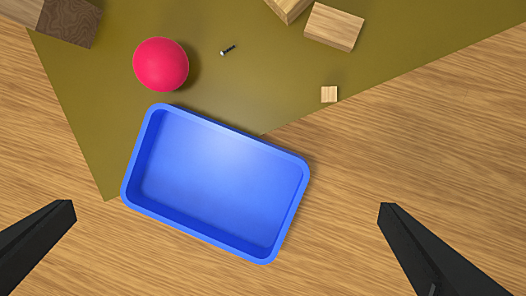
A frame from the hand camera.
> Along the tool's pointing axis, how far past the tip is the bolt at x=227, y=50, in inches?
About 13.3 inches
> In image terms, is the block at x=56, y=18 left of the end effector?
Yes
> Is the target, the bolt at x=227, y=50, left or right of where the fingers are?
Left
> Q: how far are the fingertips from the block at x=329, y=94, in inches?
About 12.2 inches
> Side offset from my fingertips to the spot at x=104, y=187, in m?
Left by 0.218 metres
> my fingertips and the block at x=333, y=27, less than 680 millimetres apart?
Yes
